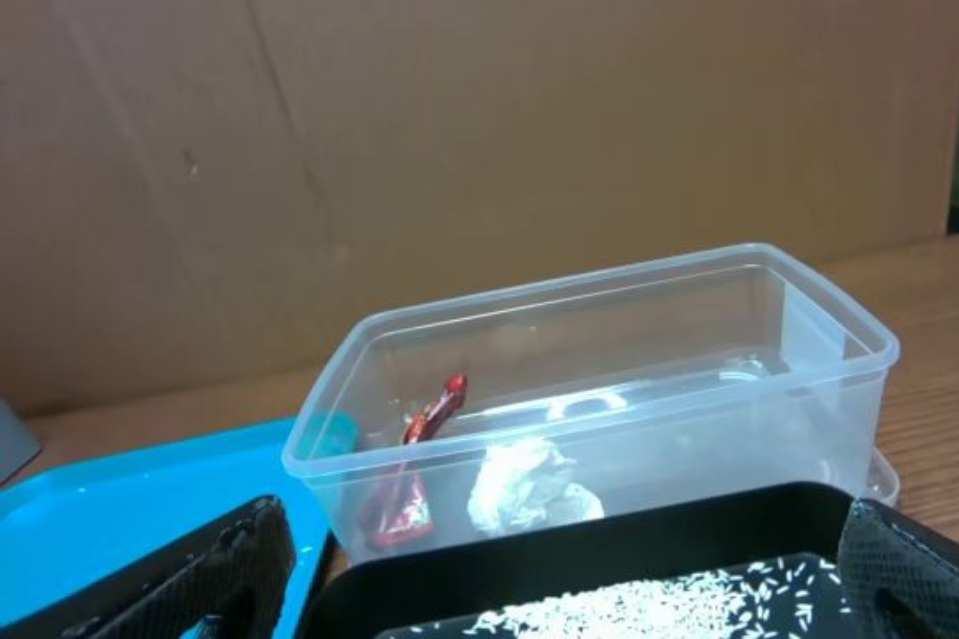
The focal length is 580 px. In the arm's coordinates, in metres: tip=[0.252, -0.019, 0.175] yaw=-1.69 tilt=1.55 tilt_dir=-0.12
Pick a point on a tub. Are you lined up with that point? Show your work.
Tub: at (604, 338)
Going straight down, the gripper lands: below the image
Gap right in the image ≈ 0.007 m
Gap up in the image ≈ 0.336 m
Image right, in the arm's axes = (cos(yaw), sin(yaw)) = (cos(-1.69), sin(-1.69)) = (-0.119, -0.993)
Image up, in the arm's axes = (-sin(yaw), cos(yaw)) = (0.993, -0.119)
Move = gap right × image right + gap up × image up = 0.007 × (-0.119, -0.993) + 0.336 × (0.993, -0.119) = (0.333, -0.047) m
New position = tip + move = (0.252, -0.019) + (0.333, -0.047) = (0.585, -0.066) m
Length of the move = √(0.333² + (-0.047)²) = 0.336 m
Lined up (within 0.02 m)? 0.336 ≥ 0.02, so no
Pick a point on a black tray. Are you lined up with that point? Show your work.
Black tray: at (675, 535)
Going straight down, the gripper lands: below the image
Gap right in the image ≈ 0.030 m
Gap up in the image ≈ 0.148 m
Image right, in the arm's axes = (cos(yaw), sin(yaw)) = (cos(-1.69), sin(-1.69)) = (-0.119, -0.993)
Image up, in the arm's axes = (-sin(yaw), cos(yaw)) = (0.993, -0.119)
Move = gap right × image right + gap up × image up = 0.030 × (-0.119, -0.993) + 0.148 × (0.993, -0.119) = (0.143, -0.047) m
New position = tip + move = (0.252, -0.019) + (0.143, -0.047) = (0.395, -0.066) m
Length of the move = √(0.143² + (-0.047)²) = 0.151 m
Lined up (within 0.02 m)? 0.151 ≥ 0.02, so no
